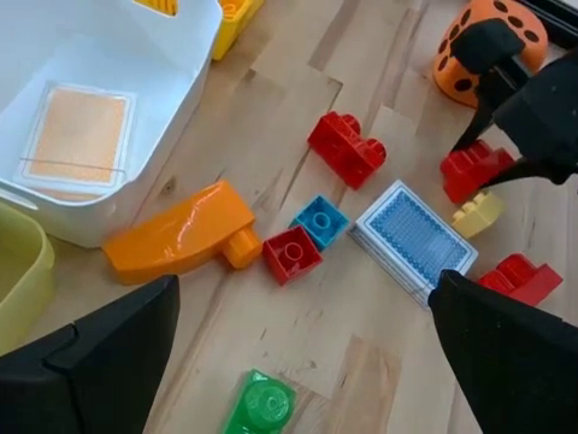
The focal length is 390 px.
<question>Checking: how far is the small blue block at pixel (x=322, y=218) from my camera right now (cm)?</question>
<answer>About 29.9 centimeters.</answer>
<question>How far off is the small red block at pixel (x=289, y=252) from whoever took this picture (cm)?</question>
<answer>I'd say 28.6 centimeters.</answer>
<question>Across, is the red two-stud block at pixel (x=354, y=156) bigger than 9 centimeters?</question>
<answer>No.</answer>
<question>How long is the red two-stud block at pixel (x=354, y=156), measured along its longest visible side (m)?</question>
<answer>I'd put the red two-stud block at pixel (x=354, y=156) at 0.063 meters.</answer>
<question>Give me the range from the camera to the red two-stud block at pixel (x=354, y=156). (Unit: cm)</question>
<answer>Looks like 32.4 centimeters.</answer>
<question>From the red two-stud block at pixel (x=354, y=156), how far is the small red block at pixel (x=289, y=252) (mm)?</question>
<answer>approx 102 millimeters</answer>
